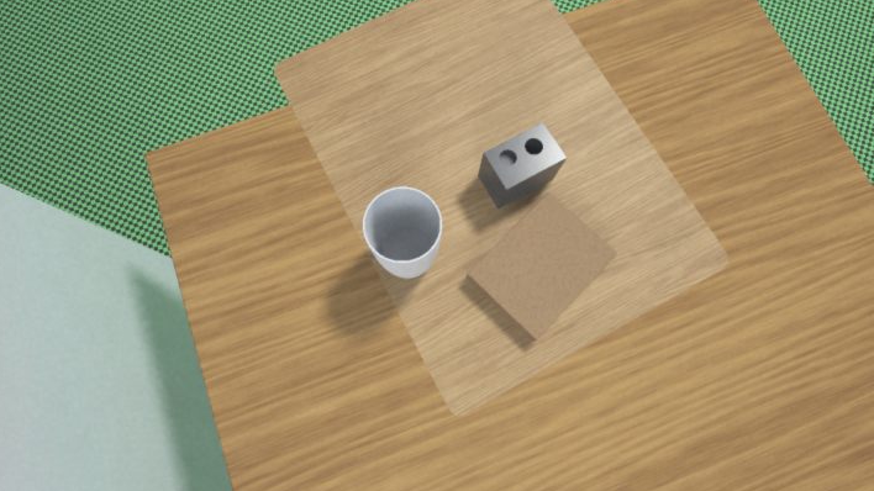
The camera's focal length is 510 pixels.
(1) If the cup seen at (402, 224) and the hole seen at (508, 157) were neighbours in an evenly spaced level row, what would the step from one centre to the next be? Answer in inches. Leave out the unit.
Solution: 5.0
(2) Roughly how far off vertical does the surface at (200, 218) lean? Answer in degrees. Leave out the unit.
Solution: 90
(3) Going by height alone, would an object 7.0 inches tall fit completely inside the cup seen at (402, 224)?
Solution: Nope
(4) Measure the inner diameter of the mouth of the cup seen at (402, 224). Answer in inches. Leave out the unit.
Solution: 2.5
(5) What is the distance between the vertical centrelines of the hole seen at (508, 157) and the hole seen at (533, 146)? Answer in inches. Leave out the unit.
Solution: 1.1
